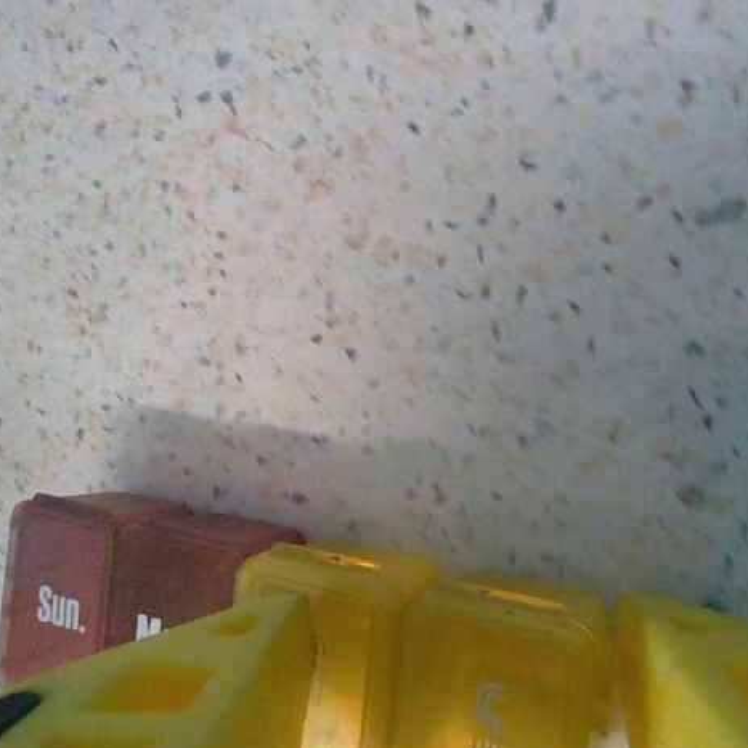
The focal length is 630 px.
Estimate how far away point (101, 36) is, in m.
0.150
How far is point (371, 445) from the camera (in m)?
0.120
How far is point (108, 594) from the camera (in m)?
0.114
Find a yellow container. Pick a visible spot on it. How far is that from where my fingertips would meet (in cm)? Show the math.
Where the fingertips would meet: pixel (462, 625), depth: about 9.3 cm
Yellow container: pixel (506, 657), depth: about 8.6 cm
Ahead = object depth - fingertip depth = 8.6 - 9.3 = -0.7 cm
Right of the fingertips: about 0.6 cm
Down from the fingertips: about 0.2 cm
Straight-line distance = sqrt(ahead^2 + right^2 + down^2) = sqrt((-0.7)^2 + 0.6^2 + 0.2^2) = 0.9 cm
